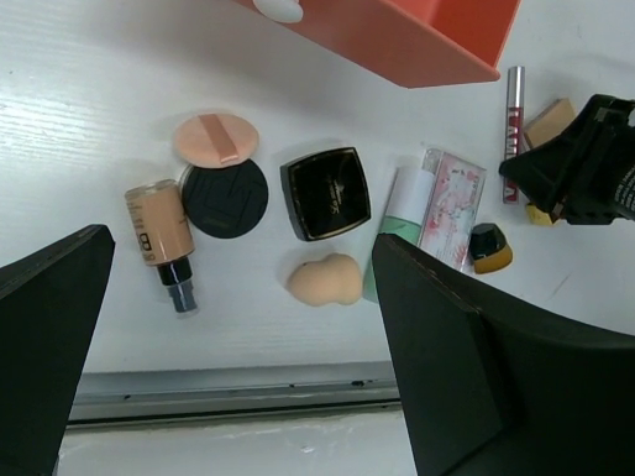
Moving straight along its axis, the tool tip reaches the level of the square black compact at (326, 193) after 6 inches.
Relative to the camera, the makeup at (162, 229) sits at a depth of 13 inches.
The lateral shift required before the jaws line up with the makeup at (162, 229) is 2 inches left.
